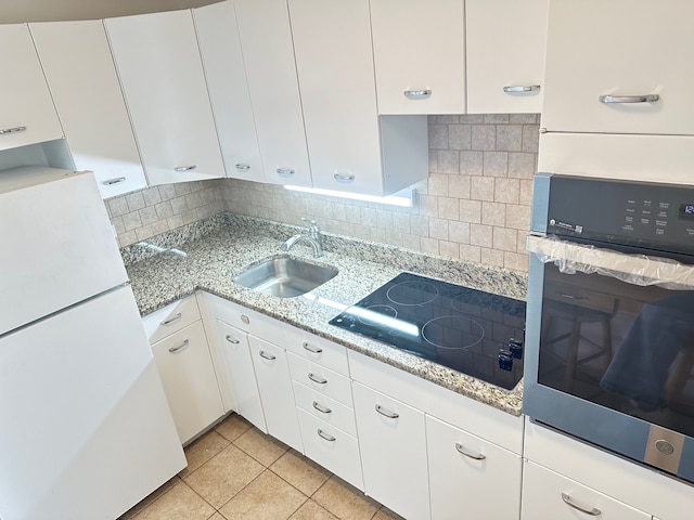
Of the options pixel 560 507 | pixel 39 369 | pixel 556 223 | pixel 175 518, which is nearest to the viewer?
pixel 556 223

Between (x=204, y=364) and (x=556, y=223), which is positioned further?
(x=204, y=364)

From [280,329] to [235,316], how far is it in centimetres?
33

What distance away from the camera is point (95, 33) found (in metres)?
2.08

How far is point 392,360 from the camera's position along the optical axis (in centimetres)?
167

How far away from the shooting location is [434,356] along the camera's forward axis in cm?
166

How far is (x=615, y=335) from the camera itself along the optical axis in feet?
3.61

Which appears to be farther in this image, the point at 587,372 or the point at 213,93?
the point at 213,93

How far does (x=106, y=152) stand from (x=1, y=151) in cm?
48

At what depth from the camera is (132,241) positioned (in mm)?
2703

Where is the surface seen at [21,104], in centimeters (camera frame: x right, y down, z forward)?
(-130, -62, 192)

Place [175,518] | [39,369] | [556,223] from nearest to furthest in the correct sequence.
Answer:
[556,223], [39,369], [175,518]

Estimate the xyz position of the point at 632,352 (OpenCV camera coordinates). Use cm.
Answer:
(64, 21, 108)

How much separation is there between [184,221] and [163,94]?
0.86 meters

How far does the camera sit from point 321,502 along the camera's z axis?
7.27 feet

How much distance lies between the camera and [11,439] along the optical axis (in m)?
1.78

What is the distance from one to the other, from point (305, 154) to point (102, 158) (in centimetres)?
97

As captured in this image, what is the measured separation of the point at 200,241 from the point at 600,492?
8.00 feet

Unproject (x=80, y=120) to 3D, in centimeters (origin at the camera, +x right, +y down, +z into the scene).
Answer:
(-116, -61, 211)

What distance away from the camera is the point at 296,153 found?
2.04 metres

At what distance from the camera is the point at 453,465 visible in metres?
1.66

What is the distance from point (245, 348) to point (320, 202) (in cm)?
84
